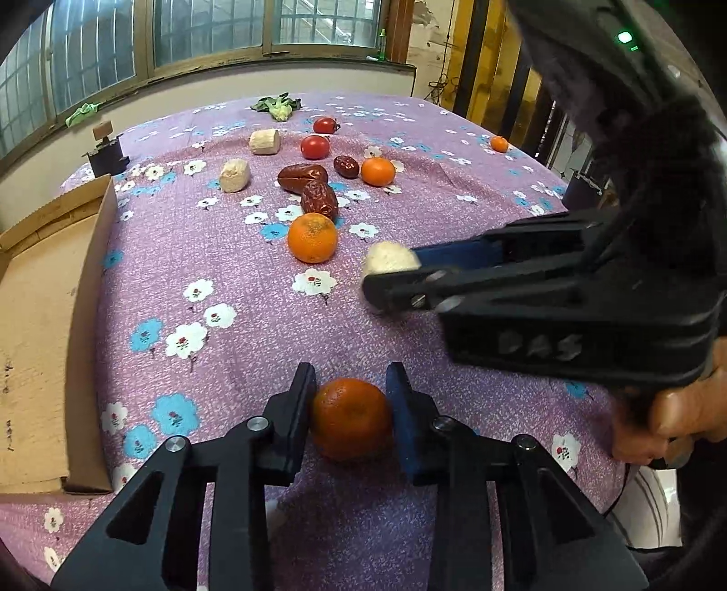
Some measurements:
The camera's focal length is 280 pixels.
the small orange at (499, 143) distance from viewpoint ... 41 cm
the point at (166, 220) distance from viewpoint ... 20 cm
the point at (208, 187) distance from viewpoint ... 24 cm
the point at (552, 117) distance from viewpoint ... 151 cm
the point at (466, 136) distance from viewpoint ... 45 cm
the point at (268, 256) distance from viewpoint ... 18 cm
